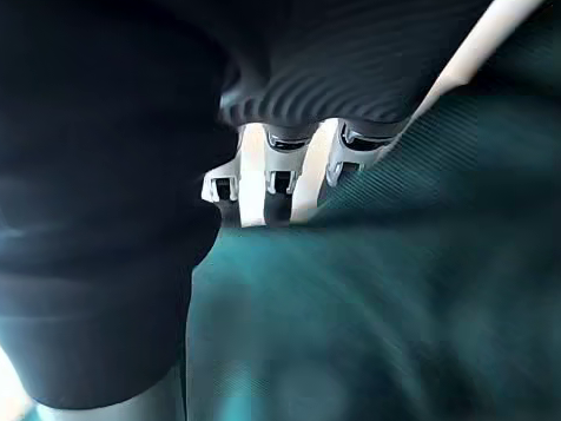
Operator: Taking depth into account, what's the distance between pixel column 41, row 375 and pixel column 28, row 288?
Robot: 0.020 m.
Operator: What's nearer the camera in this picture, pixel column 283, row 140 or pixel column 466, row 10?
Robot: Pixel column 466, row 10.
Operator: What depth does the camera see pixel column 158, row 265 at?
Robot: 0.060 m.
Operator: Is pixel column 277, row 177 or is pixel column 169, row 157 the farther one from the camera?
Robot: Pixel column 277, row 177.
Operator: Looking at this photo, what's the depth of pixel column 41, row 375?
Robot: 0.058 m.
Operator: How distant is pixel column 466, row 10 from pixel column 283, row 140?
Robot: 0.067 m.
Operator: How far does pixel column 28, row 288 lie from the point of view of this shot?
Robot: 0.051 m.
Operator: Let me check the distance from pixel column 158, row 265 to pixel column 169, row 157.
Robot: 0.019 m.
